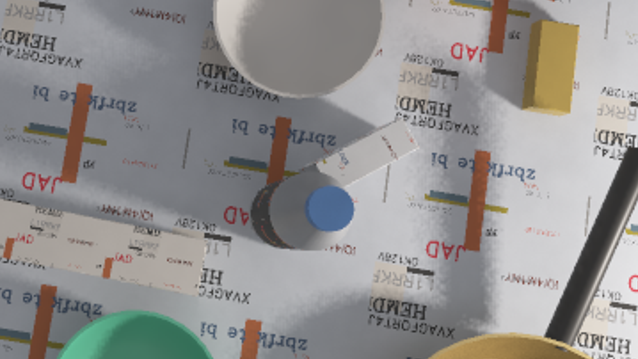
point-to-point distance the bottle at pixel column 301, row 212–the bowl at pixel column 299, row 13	23.8 centimetres
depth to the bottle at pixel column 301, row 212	60.3 centimetres
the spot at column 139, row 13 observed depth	74.3 centimetres
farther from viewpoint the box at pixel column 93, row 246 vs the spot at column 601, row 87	The spot at column 601, row 87
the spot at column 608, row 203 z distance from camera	75.8 centimetres
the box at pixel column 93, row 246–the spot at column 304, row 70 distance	24.0 centimetres
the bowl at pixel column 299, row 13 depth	77.1 centimetres
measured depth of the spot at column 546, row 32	80.1 centimetres
